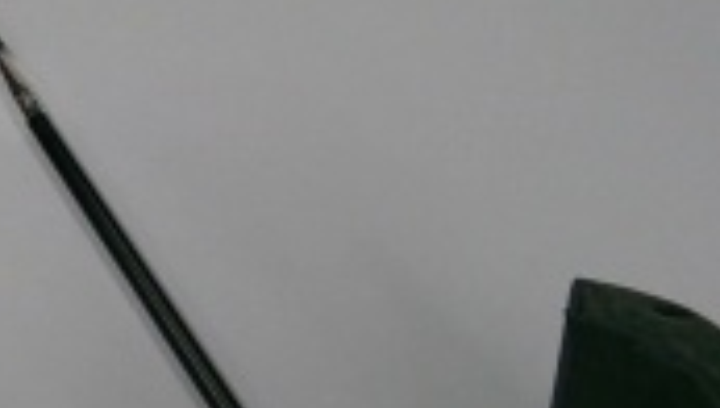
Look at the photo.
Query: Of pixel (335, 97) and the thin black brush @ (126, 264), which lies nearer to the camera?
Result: The thin black brush @ (126, 264).
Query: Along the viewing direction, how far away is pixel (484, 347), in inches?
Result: 7.9 in.
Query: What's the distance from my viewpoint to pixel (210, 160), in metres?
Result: 0.226 m.
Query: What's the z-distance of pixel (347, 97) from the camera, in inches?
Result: 9.6 in.
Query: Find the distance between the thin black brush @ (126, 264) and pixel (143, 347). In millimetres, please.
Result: 21 mm.
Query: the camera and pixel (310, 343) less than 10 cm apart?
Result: No.
